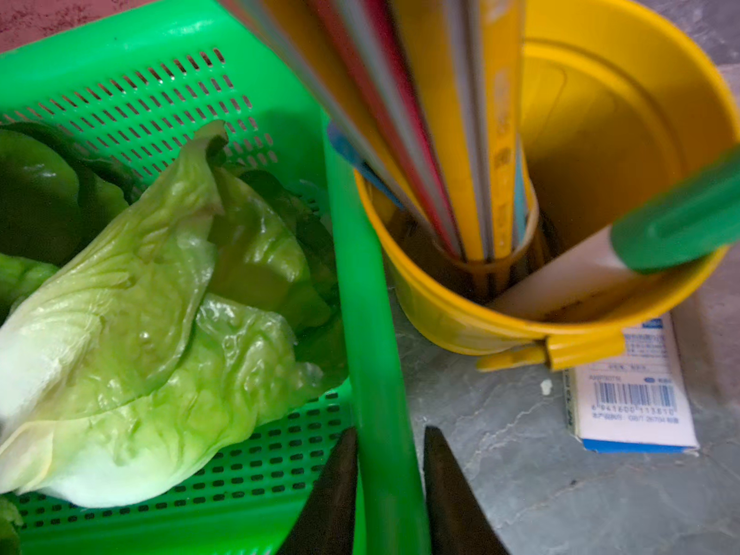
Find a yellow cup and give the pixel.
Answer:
[452, 332]

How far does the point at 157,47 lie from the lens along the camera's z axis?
0.456 feet

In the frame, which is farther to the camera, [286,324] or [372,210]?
[286,324]

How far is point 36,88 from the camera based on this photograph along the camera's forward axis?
15.0 centimetres

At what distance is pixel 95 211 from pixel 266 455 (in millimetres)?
160

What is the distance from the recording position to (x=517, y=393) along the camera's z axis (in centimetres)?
16.4

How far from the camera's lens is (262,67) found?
0.148 meters

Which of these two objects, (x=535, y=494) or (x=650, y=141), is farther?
(x=535, y=494)

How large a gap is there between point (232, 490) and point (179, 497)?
0.029 meters

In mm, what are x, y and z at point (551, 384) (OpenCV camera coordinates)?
(97, 53, 161)

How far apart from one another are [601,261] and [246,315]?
0.389ft

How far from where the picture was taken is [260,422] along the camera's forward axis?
134mm

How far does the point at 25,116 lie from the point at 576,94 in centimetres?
25.0

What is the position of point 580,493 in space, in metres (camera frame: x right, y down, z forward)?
(0.103, 0.098, 0.148)

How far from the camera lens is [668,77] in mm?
80

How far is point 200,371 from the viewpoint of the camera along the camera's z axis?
124mm

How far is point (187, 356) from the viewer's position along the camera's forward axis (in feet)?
0.406

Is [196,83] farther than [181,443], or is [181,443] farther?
[196,83]
